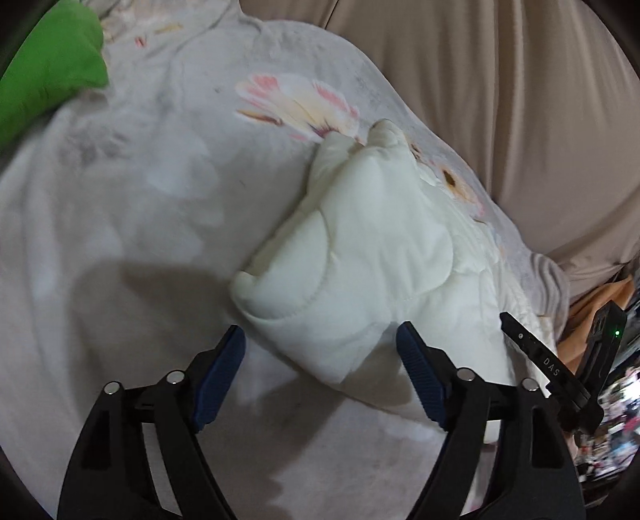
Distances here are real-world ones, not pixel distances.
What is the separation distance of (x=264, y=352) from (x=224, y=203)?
99mm

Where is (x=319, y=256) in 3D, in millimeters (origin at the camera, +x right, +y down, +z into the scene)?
(0, -1, 108)

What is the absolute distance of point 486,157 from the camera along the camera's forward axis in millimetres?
482

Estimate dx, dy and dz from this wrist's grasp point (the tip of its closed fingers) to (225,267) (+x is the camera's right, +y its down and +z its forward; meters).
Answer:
(-0.053, -0.030, 0.003)

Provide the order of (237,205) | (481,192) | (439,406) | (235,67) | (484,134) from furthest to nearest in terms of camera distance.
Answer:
1. (481,192)
2. (484,134)
3. (235,67)
4. (237,205)
5. (439,406)

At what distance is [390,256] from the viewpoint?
0.120 meters

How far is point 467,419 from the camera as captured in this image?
48mm

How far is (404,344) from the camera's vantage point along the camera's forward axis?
10.5cm

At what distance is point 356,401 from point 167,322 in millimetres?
120

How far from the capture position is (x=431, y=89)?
0.409m

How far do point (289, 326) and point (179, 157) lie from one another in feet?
0.471

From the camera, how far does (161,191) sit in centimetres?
12.9

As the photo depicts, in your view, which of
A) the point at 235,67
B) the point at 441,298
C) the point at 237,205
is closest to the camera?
the point at 441,298

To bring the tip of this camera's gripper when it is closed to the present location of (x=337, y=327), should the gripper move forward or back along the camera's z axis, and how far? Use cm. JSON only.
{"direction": "back", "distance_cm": 2.2}

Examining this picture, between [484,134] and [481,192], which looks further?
[481,192]

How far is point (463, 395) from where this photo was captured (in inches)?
2.37

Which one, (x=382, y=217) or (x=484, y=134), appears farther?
(x=484, y=134)

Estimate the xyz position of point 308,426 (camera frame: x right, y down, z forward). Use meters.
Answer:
(-0.006, 0.092, 0.114)

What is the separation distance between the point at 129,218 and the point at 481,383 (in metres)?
0.183

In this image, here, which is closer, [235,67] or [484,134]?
[235,67]

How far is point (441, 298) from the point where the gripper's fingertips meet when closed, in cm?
7.3

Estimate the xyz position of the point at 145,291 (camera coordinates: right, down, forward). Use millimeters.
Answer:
(-87, 16, 101)

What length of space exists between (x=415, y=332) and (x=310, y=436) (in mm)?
82

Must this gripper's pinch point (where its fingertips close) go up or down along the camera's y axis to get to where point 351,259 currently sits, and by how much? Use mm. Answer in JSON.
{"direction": "up", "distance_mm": 35}

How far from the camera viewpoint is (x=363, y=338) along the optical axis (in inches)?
4.46

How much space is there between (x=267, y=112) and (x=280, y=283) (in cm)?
23.1

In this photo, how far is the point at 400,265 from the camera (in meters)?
0.122
